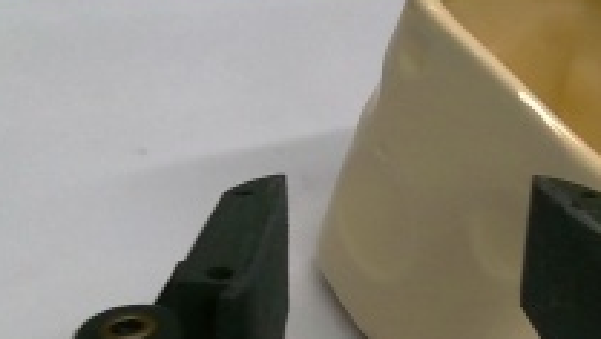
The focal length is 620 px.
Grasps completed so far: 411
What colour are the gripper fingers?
black
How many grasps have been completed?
411 grasps
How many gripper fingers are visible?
two
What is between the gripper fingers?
a cream-coloured container
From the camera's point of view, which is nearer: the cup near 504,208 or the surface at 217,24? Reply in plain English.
The cup near 504,208 is nearer.
